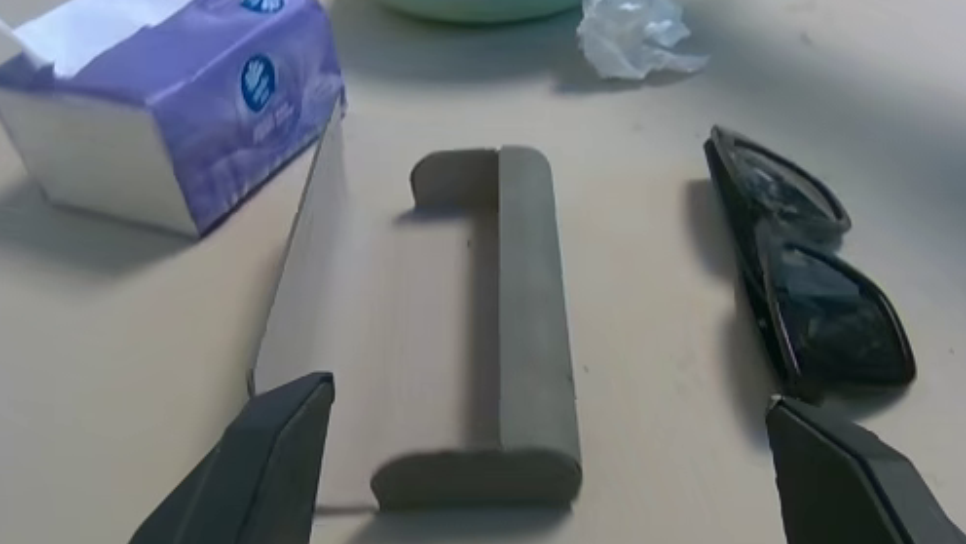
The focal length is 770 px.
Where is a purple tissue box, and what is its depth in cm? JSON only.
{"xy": [184, 116], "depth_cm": 30.1}
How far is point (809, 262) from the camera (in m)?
0.269
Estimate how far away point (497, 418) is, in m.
0.249
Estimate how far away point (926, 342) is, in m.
0.261
